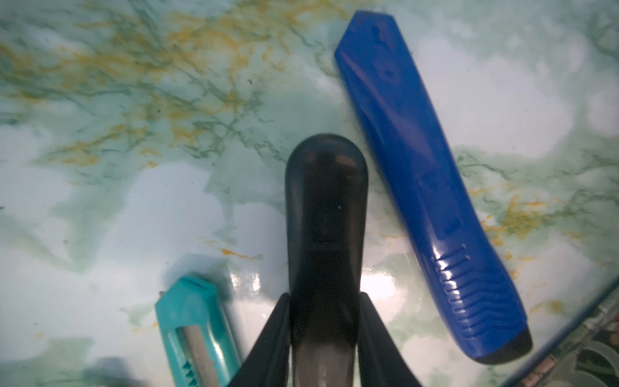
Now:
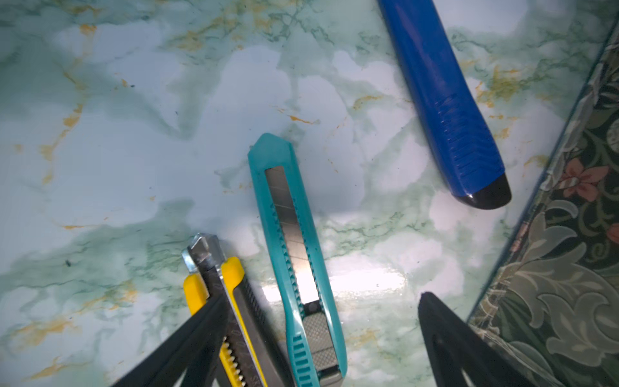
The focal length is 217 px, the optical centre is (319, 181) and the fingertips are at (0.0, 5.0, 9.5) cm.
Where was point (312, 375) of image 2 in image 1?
out of view
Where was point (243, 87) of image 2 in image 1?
[157, 213]
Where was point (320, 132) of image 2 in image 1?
[262, 268]
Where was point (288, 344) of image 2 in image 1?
out of view
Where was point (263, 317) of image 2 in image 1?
out of view
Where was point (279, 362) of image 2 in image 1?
out of view
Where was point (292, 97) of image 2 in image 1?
[225, 228]
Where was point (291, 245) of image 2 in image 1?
out of view
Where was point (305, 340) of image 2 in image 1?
out of view
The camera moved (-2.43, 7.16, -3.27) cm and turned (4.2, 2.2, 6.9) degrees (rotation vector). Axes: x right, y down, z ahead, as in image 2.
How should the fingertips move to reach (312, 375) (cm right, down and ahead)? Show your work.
Match in image 1: out of view, so can't triangulate
Depth ≈ 12.8 cm
Right of the camera ≈ -0.5 cm
Down from the camera ≈ 10.7 cm
Offset = (right, down, depth) - fingertips = (-0.5, 10.7, 12.8) - (0.0, 5.0, 9.5) = (-0.5, 5.7, 3.3) cm
Would the fingertips close on that exact spot? no
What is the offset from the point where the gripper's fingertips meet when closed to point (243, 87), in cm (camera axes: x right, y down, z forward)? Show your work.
Match in image 1: (157, 213)
Lens distortion: small
With the camera's turn undone = (157, 213) rotated by (-4.2, -2.2, -6.9) degrees = (147, 251)
Disparity in y = 251 - 87 = 164 px
Pixels from centre = 251 - 181 = 70 px
Depth = (focal length * move down - pixels from centre * move ahead) / disparity = (217 * 7.16 - 70 * (-3.27)) / 164 = (1553.72 - (-228.9)) / 164 = 1782.62 / 164 = 10.9 cm
Right of the camera ≈ -3.8 cm
Down from the camera ≈ -4.5 cm
Offset = (right, down, depth) - fingertips = (-3.8, -4.5, 10.9) - (0.0, 5.0, 9.5) = (-3.8, -9.5, 1.4) cm
Would the fingertips close on that exact spot? no
